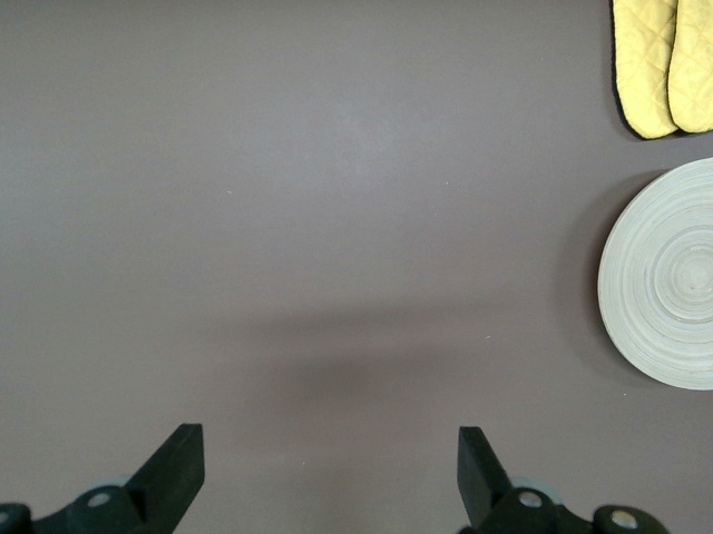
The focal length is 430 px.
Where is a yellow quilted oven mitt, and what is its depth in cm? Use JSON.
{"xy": [644, 22], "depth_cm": 51.6}
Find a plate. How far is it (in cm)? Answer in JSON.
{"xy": [654, 288], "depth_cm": 55.8}
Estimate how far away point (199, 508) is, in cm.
61.7
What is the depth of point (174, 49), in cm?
53.5
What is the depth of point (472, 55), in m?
0.535
